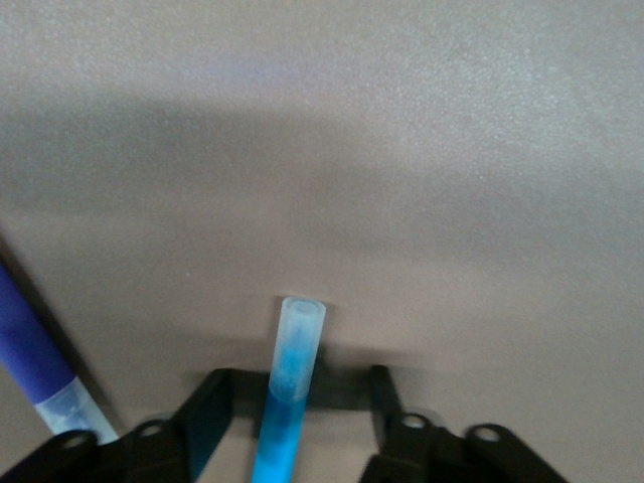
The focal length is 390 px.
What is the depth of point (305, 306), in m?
0.140
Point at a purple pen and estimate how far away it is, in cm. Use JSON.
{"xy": [41, 357], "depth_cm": 13.6}
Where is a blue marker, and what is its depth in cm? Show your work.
Pixel: (287, 392)
Edge pixels: (267, 388), (307, 395)
Apparent span = √((307 - 267)² + (395 - 388)²) = 41 px
Physical span ≈ 1.5 cm
Distance from the camera = focal length · physical span / apparent span = 390 · 1.5 / 41 = 14.3 cm
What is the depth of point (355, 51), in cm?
11.9
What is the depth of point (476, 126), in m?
0.126
